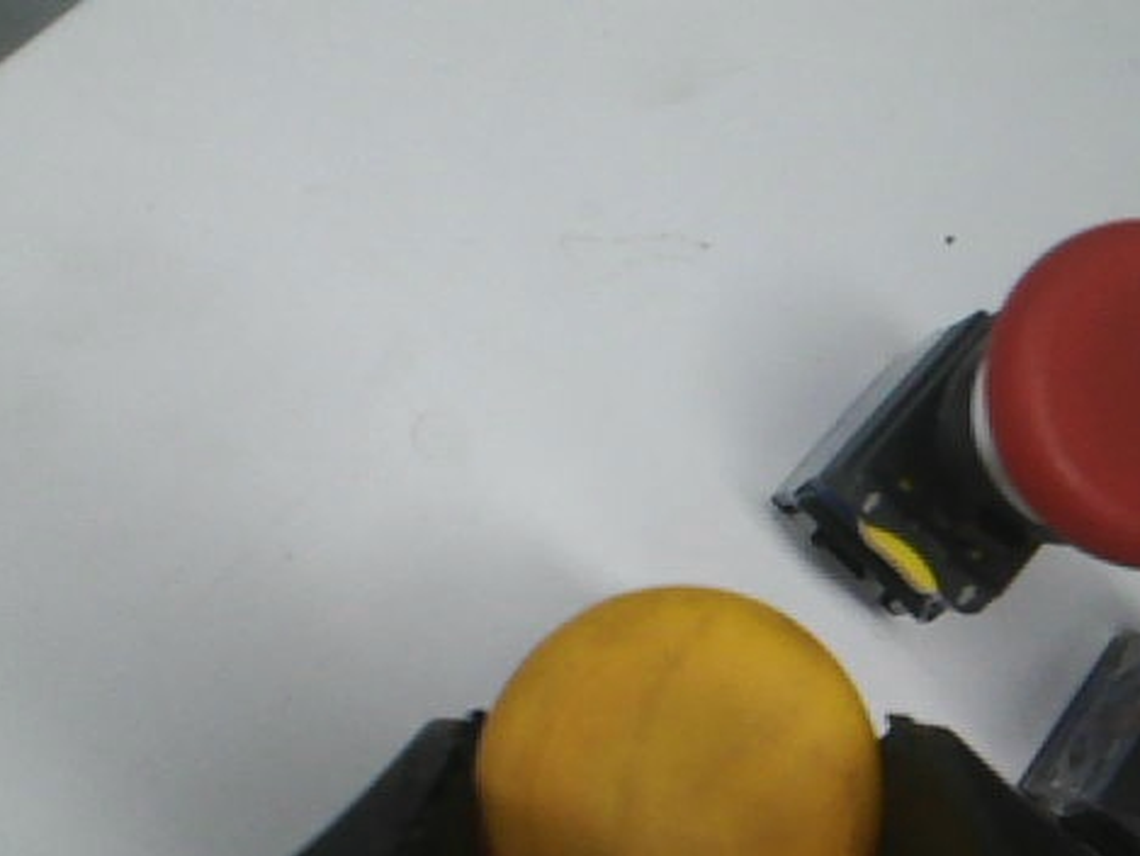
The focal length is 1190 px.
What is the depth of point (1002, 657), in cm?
20.3
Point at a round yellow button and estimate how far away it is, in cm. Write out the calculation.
Position in the image: (676, 764)
Endpoints: (484, 830), (879, 771)
Size in pixels = sqrt((879 - 484)^2 + (830 - 771)^2) = 399 px
Actual size ≈ 3.9 cm
Distance = focal length * actual size / size in pixels = 1190 * 3.9 / 399 = 11.6 cm
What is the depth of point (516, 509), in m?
0.187
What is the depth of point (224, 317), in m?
0.180
